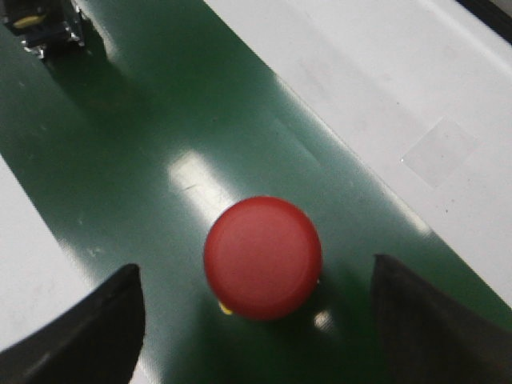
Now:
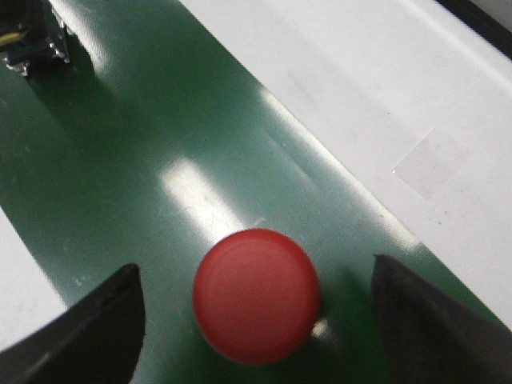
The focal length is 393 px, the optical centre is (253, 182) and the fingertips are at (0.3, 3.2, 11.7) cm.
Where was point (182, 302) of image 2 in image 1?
[190, 272]
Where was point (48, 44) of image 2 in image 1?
[64, 27]
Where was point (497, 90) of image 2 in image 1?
[505, 81]
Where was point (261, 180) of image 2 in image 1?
[267, 159]
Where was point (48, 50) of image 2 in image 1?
[64, 34]
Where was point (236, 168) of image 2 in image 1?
[243, 147]
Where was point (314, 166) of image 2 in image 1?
[321, 147]
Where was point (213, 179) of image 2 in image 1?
[221, 158]
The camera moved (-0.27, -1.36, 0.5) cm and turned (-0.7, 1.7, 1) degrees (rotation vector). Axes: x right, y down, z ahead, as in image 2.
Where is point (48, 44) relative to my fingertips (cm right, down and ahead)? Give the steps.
Match in image 1: (64, 27)
Lens distortion: small
With the camera's turn undone = (64, 27) rotated by (0.7, -1.7, -1) degrees = (46, 23)
Disparity in y = 23 - 44 = -21 px
Pixels from centre = 23 - 182 = -159 px
Depth = (focal length * move down - pixels from centre * move ahead) / disparity = (393 * (-1.36) - (-159) * 0.5) / (-21) = (-534.48 - (-79.5)) / (-21) = -454.98 / (-21) = 21.7 cm
Right of the camera ≈ -11.2 cm
Down from the camera ≈ -7.5 cm
Offset = (right, down, depth) - fingertips = (-11.2, -7.5, 21.7) - (0.3, 3.2, 11.7) = (-11.5, -10.7, 10.0) cm
Would the fingertips close on that exact spot? no
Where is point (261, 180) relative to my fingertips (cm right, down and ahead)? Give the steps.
Match in image 1: (267, 159)
Lens distortion: small
With the camera's turn undone = (267, 159) rotated by (0.7, -1.7, -1) degrees = (255, 154)
Disparity in y = 154 - 180 = -26 px
Pixels from centre = 154 - 182 = -28 px
Depth = (focal length * move down - pixels from centre * move ahead) / disparity = (393 * (-1.36) - (-28) * 0.5) / (-26) = (-534.48 - (-14)) / (-26) = -520.48 / (-26) = 20.0 cm
Right of the camera = (x - centre x) * depth / focal length = (261 - 253) * 20.0 / 393 = 0.4 cm
Down from the camera = (y - centre y) * depth / focal length = (180 - 182) * 20.0 / 393 = -0.1 cm
Offset = (right, down, depth) - fingertips = (0.4, -0.1, 20.0) - (0.3, 3.2, 11.7) = (0.1, -3.3, 8.3) cm
Would the fingertips close on that exact spot? no
